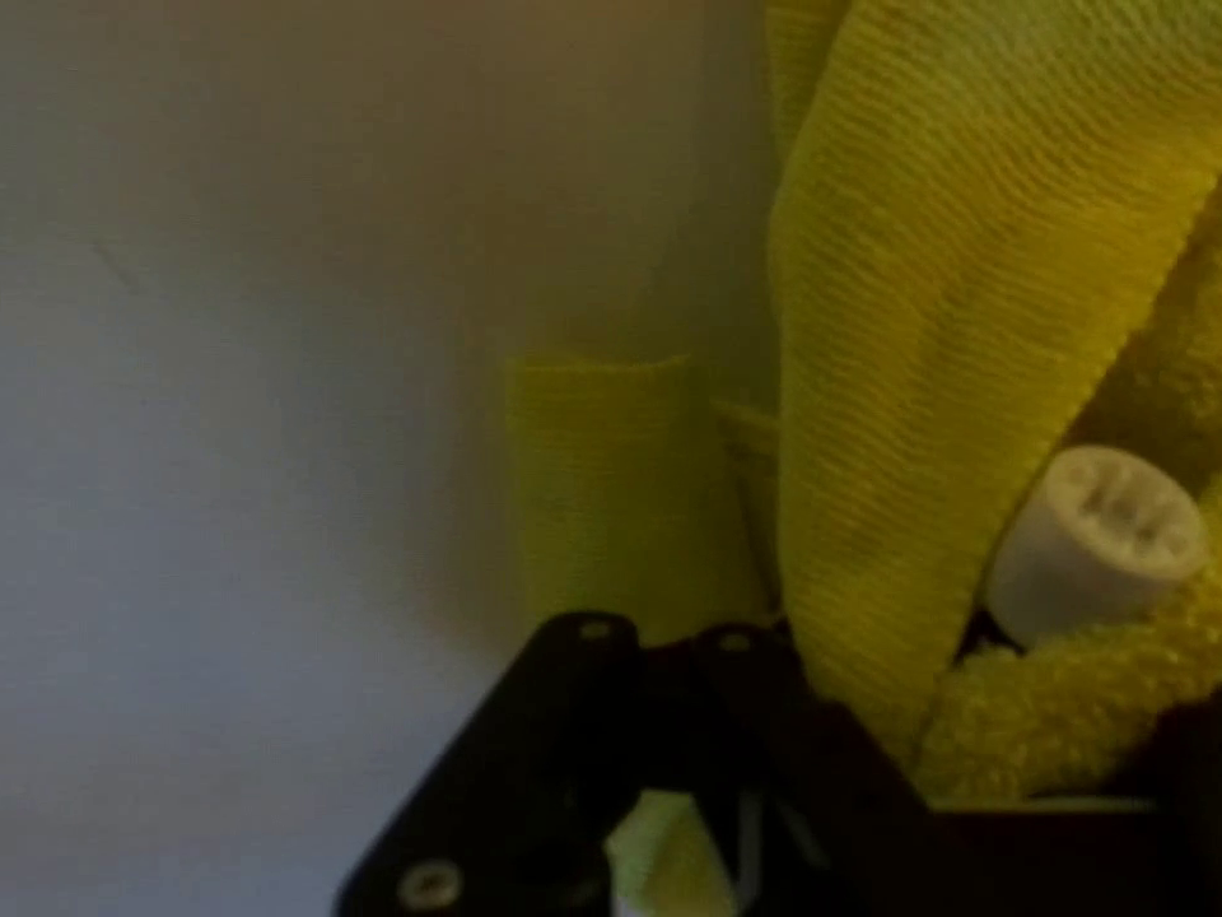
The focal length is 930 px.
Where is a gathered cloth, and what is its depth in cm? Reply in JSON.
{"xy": [933, 382], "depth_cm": 12.7}
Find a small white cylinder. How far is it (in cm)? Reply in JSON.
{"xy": [1099, 543], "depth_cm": 11.7}
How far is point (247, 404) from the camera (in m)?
0.182
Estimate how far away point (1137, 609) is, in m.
0.118
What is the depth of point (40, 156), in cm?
16.4
